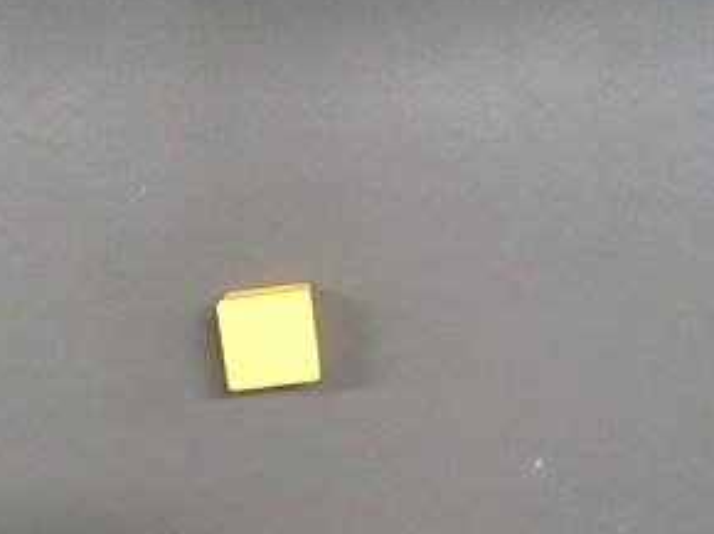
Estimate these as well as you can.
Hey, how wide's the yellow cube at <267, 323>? 5.0 centimetres
